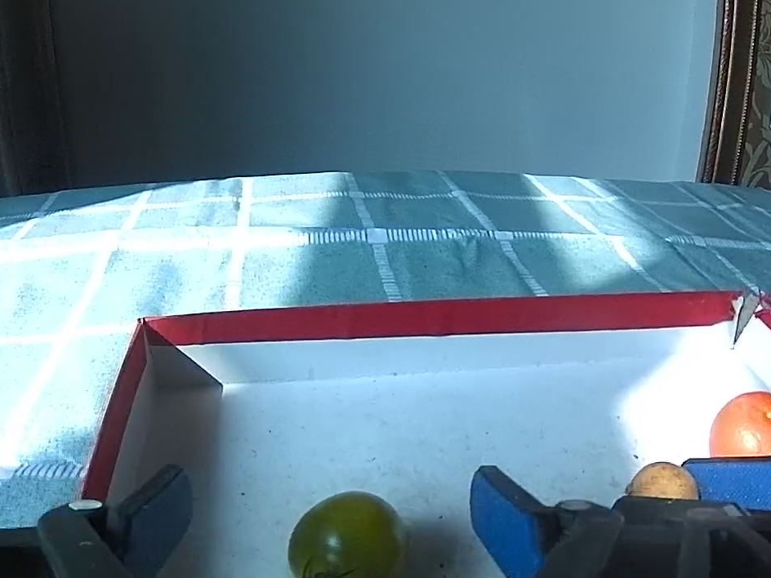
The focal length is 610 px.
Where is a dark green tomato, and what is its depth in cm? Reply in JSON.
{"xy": [347, 545], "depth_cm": 15.8}
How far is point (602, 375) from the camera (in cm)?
27.0
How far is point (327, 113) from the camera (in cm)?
104.3
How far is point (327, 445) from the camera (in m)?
0.232
